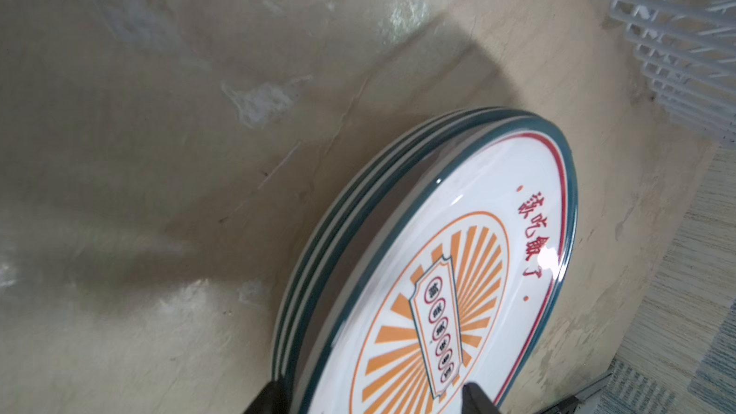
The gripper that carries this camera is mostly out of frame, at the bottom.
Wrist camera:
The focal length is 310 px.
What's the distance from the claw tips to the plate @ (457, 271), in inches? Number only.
3.1
